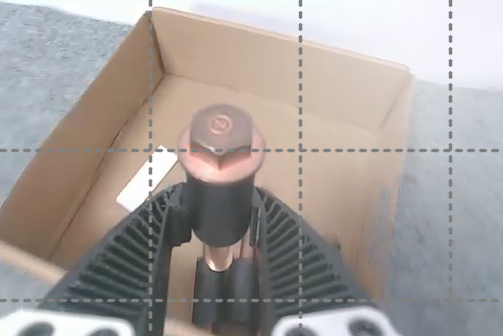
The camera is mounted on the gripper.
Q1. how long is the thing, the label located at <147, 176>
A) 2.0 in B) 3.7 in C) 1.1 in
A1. A) 2.0 in

